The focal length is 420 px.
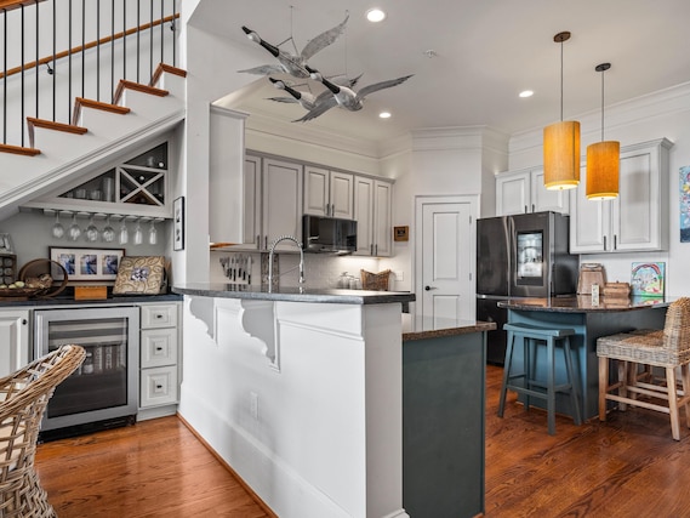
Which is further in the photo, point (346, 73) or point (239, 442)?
point (346, 73)

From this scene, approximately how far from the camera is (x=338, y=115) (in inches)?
197

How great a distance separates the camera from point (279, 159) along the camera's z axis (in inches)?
182

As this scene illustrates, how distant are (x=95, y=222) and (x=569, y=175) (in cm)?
372

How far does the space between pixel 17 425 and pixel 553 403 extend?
9.45 ft

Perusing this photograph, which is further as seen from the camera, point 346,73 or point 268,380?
point 346,73

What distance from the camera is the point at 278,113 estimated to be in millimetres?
4900

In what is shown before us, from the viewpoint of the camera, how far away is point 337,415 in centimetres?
150

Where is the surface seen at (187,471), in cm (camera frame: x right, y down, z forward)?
(-86, 116, 229)

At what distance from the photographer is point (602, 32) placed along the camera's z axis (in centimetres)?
328

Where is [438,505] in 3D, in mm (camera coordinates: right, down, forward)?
(372, 984, 1683)

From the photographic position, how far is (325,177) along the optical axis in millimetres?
5032

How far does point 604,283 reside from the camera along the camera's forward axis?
464cm

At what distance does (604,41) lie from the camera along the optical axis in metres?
3.42

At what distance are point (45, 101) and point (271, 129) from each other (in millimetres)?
2260

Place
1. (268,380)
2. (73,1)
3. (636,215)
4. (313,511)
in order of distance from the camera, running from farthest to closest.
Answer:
(636,215), (73,1), (268,380), (313,511)

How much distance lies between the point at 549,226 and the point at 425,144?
6.18 feet

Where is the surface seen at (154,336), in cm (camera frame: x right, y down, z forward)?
(-139, 57, 304)

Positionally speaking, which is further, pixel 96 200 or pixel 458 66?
pixel 458 66

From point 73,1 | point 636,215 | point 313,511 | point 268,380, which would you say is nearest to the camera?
point 313,511

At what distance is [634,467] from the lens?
7.70 ft

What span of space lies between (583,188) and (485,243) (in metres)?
1.18

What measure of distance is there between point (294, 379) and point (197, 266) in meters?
1.72
